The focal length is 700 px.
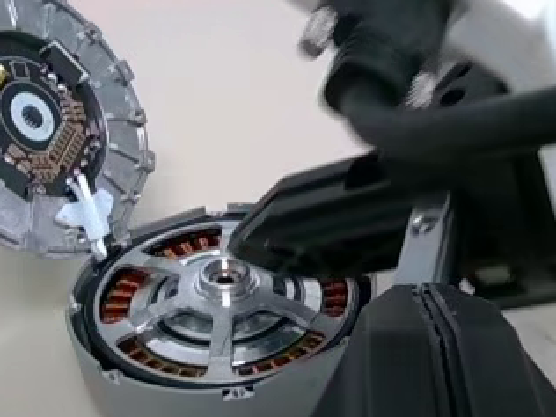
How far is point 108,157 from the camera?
251 millimetres

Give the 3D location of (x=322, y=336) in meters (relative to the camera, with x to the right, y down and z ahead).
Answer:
(0.013, 0.038, 0.201)

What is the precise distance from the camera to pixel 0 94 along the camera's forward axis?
0.227m

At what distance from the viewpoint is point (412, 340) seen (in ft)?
0.238

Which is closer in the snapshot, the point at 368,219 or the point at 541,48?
the point at 541,48

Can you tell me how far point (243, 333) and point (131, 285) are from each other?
4.6cm

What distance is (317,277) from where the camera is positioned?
201 millimetres

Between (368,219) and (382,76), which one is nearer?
(382,76)

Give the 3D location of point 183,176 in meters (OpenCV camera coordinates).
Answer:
(-0.042, -0.014, 0.326)

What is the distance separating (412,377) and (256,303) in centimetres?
15.1

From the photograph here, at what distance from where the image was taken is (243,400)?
0.184 metres

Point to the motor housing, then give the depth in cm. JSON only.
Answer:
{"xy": [132, 386], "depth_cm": 19.0}

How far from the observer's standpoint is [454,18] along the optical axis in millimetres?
120

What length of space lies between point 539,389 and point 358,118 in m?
0.054

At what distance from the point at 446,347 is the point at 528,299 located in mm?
103

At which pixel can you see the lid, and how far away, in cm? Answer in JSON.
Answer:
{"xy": [16, 109], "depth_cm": 23.0}

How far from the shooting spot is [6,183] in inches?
8.55

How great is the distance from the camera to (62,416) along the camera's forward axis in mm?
214

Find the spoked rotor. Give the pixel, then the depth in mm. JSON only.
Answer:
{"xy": [227, 287], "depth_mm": 224}

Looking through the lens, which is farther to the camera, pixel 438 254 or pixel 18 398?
pixel 18 398
